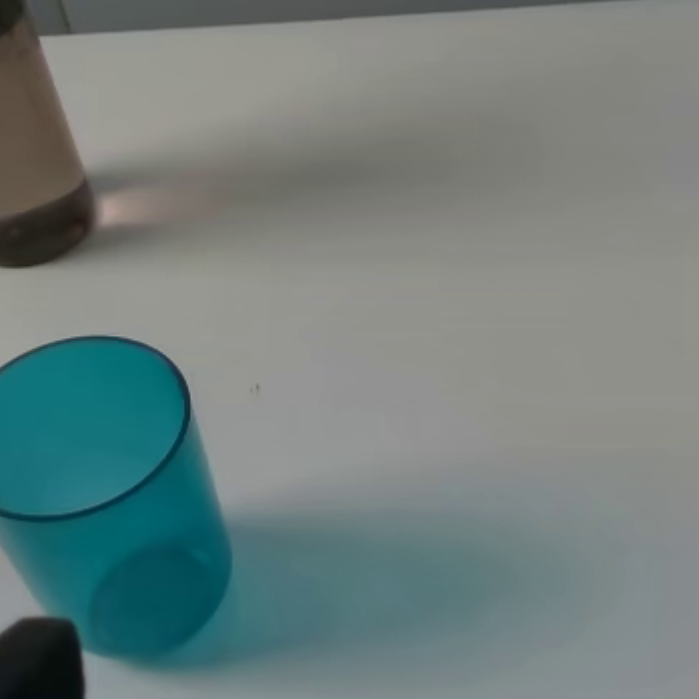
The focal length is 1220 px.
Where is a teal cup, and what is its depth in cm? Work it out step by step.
Location: (75, 449)
Edge pixels: (21, 356), (201, 624)
Size in pixels = √((201 − 21)² + (624 − 356)²) = 323 px
Physical size ≈ 10.7 cm
Depth = focal length × physical size ÷ size in pixels = 1220 × 10.7 ÷ 323 = 40.4 cm
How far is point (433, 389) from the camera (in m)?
0.489
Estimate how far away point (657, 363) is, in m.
0.494
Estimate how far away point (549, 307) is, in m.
0.520
